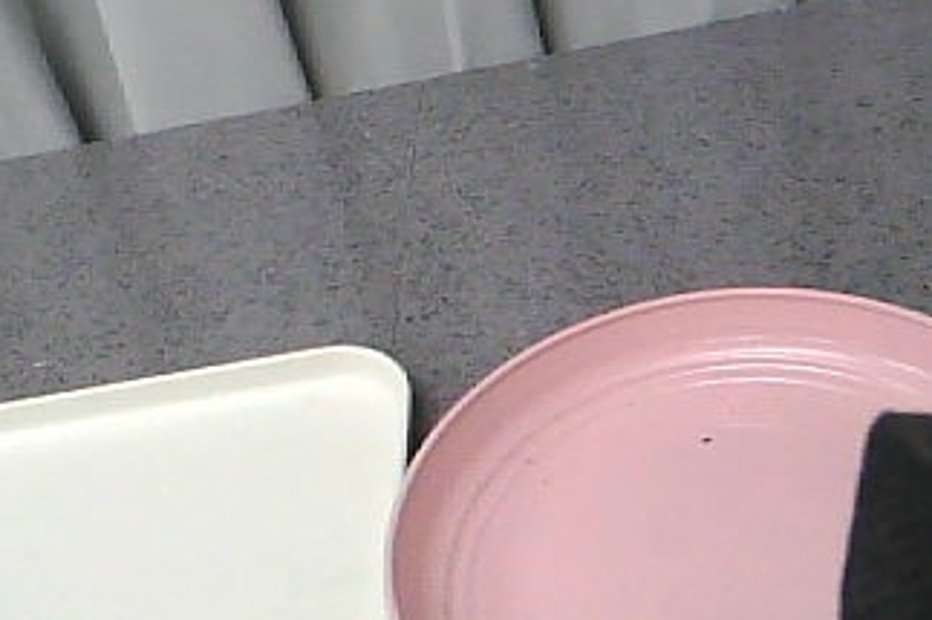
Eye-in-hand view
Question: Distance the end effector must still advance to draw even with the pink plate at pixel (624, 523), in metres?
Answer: ~0.268 m

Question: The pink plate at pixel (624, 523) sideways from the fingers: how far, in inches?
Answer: right by 2.6 in

